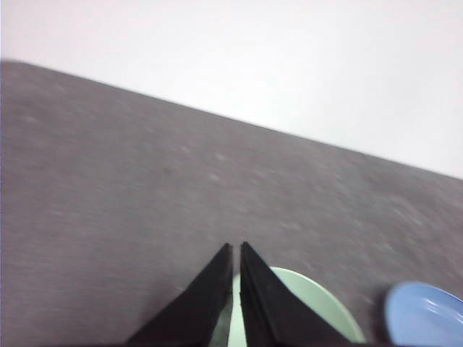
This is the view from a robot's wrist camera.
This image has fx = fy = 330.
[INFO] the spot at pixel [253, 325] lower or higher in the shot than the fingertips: lower
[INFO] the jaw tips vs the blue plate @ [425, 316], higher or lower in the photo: higher
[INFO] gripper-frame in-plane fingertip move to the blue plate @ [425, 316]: 9.5 inches to the right, 9.8 inches down
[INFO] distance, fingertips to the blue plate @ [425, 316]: 16.3 inches
